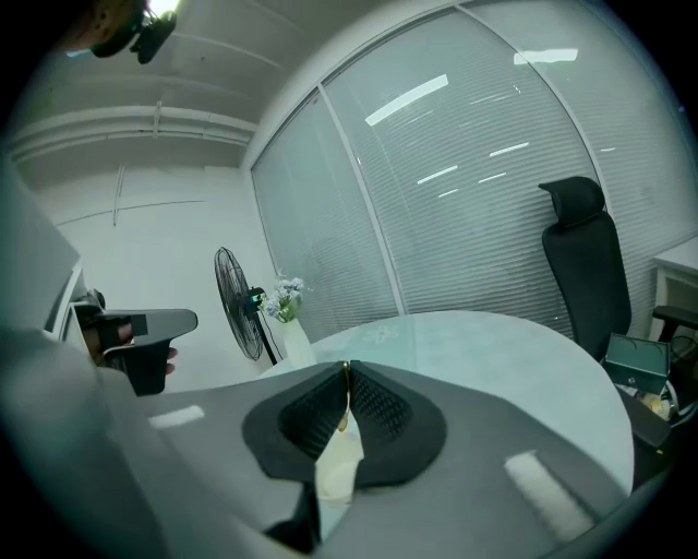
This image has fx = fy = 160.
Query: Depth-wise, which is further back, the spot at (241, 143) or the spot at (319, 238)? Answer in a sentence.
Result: Of the spot at (241, 143) and the spot at (319, 238), the camera is farther from the spot at (241, 143).
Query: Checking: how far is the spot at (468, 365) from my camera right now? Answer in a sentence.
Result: The range from the camera to the spot at (468, 365) is 324 mm.
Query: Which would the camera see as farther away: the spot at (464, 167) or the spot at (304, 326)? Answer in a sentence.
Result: For the spot at (464, 167) versus the spot at (304, 326), the deeper object is the spot at (304, 326).
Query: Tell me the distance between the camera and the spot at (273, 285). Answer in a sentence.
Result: The spot at (273, 285) sits 1484 mm from the camera.
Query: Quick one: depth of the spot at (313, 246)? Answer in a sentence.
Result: The distance between the lens and the spot at (313, 246) is 1105 mm.
